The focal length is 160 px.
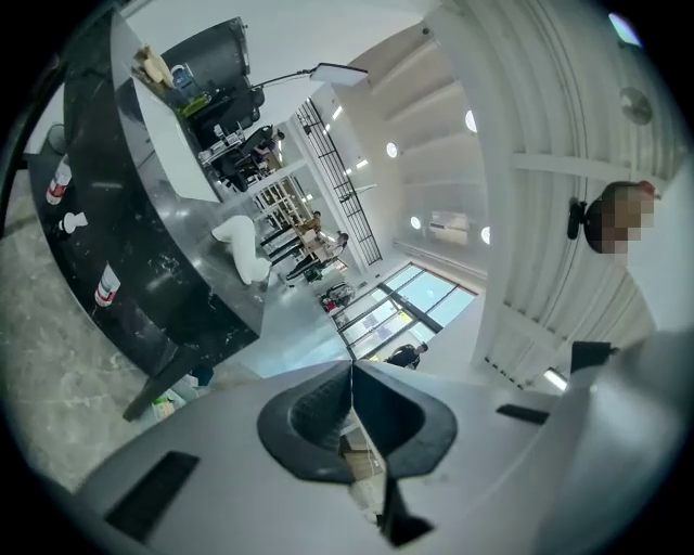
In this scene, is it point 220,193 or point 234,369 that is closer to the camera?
point 220,193

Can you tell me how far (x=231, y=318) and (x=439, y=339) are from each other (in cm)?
442.3

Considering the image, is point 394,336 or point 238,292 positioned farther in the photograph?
point 394,336

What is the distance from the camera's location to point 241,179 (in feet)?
5.705

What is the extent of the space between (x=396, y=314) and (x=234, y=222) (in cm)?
544.0

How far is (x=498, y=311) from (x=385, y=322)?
11.920 ft

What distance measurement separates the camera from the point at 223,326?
24.1cm

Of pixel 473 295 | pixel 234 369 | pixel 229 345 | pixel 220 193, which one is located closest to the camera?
pixel 229 345

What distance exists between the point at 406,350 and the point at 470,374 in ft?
5.042

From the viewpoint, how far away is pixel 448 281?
523.3cm

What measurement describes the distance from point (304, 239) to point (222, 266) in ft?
8.927

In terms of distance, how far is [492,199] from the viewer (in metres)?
1.224

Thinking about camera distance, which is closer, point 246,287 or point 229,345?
point 229,345

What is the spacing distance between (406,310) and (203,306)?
5.500 m

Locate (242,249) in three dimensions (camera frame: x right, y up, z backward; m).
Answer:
(-0.239, 0.064, -0.325)

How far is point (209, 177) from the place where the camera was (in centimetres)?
45.6

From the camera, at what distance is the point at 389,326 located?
5.036m

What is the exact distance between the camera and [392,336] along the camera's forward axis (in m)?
4.732

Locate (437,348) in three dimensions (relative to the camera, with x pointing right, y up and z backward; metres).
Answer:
(2.116, -1.693, -3.490)

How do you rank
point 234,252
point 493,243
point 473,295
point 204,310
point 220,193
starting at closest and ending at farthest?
1. point 204,310
2. point 234,252
3. point 220,193
4. point 493,243
5. point 473,295

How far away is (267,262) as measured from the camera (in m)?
0.387

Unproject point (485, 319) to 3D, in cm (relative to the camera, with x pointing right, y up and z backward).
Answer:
(216.9, -65.6, -213.9)

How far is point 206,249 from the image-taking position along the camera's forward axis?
249 mm
